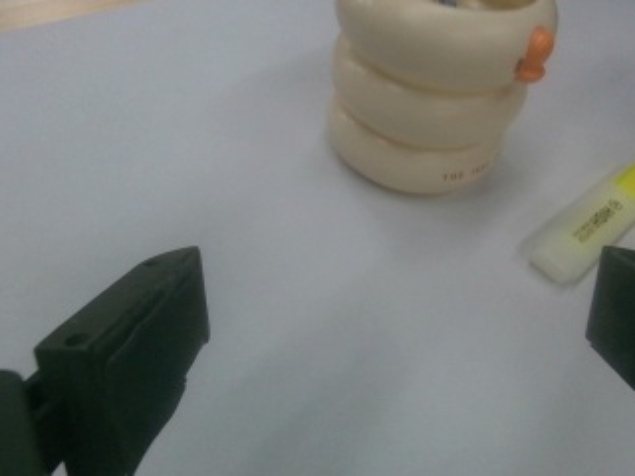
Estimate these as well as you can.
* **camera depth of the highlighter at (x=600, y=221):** 8.4 in
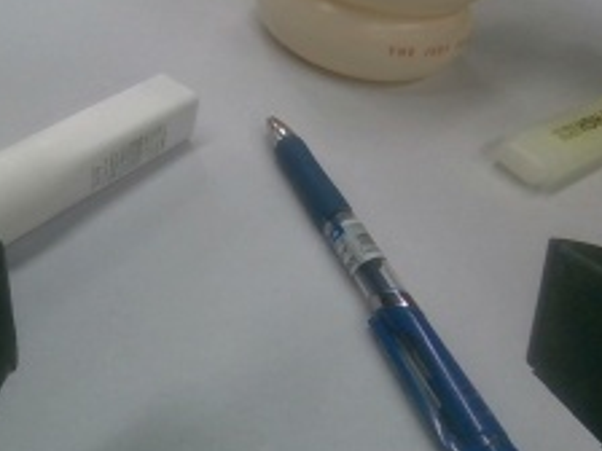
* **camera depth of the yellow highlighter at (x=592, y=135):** 10.2 in
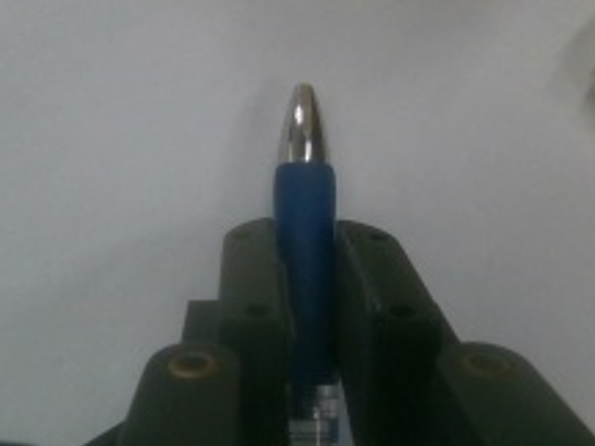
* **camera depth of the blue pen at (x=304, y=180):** 3.7 in
